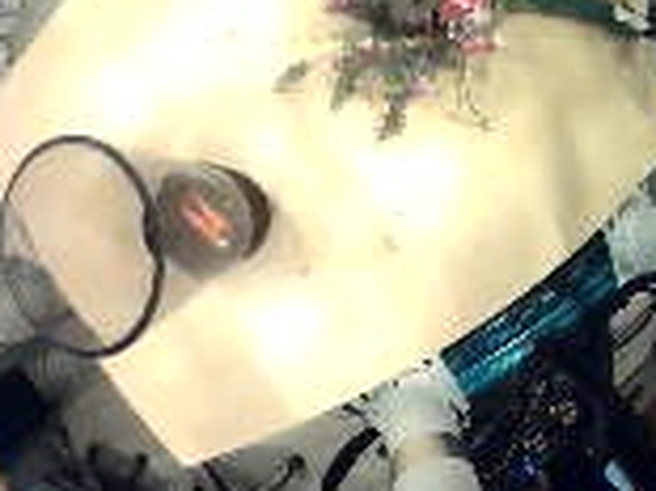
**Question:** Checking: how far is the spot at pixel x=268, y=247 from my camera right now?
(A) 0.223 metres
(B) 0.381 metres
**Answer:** B

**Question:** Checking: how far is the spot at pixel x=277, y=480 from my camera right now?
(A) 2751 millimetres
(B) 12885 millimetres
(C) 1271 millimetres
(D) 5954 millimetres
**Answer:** C

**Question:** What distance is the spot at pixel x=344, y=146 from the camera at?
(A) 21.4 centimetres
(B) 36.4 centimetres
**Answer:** B

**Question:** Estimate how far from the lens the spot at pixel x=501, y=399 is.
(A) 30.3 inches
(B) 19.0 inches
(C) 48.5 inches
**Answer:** B

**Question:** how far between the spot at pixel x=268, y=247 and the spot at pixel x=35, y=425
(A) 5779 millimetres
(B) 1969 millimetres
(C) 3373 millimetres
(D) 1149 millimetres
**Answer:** B

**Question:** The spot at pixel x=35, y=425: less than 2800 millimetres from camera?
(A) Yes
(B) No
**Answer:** A

